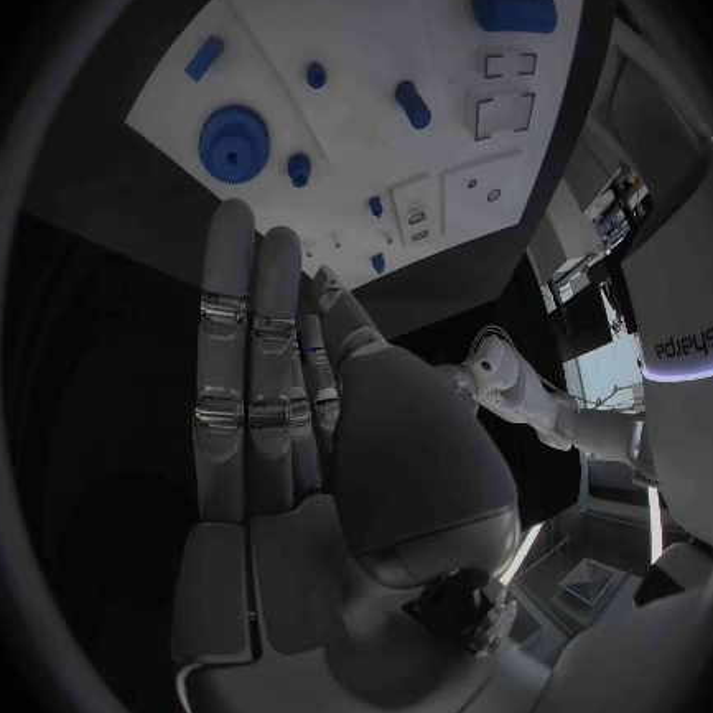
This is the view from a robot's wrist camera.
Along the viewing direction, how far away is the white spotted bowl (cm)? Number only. White spotted bowl not found.
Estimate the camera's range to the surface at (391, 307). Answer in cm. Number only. 54.4
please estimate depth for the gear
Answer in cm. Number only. 12.5
